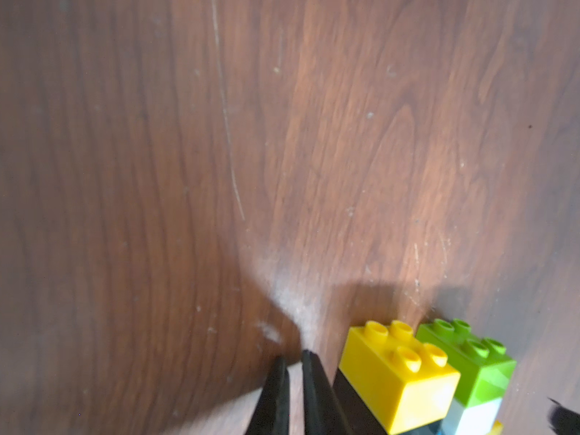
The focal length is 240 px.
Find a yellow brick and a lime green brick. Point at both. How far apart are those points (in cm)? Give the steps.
Yellow brick: at (398, 373), depth: about 8.6 cm
Lime green brick: at (483, 363), depth: about 10.3 cm
Difference in the image plane: about 4.3 cm
Depth difference = 10.3 - 8.6 = 1.7 cm
Total distance = sqrt(difference in the image plane^2 + depth difference^2) = sqrt(4.3^2 + 1.7^2) = 4.6 cm
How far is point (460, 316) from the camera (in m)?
0.142
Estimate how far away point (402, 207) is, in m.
0.104
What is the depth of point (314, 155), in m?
0.082
